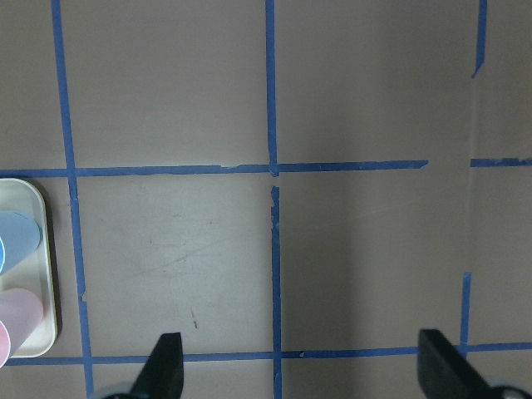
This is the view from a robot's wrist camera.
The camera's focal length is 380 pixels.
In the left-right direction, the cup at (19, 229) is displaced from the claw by 291 mm left.
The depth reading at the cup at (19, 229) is 429 mm.
